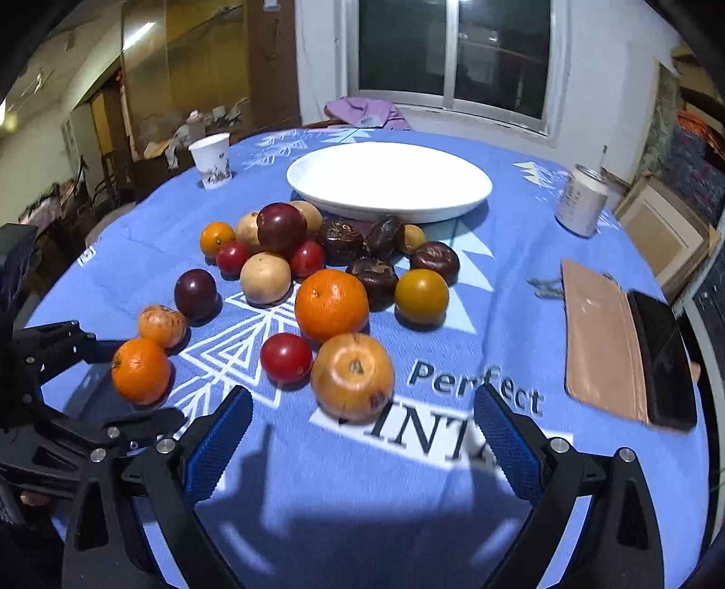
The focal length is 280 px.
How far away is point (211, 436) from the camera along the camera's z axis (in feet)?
0.240

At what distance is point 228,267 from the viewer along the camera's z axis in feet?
0.723

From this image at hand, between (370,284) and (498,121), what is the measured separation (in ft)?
4.798

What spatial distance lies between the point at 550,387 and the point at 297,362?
0.166 meters

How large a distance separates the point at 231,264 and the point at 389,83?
156.8cm

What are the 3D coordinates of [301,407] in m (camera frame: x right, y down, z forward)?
(-0.037, 0.057, 0.153)

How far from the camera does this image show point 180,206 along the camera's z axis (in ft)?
1.141

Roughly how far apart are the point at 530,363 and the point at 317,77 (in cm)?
164.4

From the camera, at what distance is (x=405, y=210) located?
233 millimetres

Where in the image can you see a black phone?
(662, 358)

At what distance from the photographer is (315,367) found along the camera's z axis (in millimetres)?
142

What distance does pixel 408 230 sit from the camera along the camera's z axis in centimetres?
23.8

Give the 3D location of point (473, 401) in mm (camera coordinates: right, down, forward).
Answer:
(64, 54, 149)

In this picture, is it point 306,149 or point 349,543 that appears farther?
point 306,149

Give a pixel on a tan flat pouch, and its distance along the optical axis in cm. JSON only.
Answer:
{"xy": [603, 345], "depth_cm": 16.9}

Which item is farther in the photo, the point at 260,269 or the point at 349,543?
the point at 260,269

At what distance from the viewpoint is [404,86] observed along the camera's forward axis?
116.3 cm

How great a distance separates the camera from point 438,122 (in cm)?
116.0

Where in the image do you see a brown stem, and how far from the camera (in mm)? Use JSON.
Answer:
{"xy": [355, 367], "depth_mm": 135}

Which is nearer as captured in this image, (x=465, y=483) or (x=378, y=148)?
(x=465, y=483)
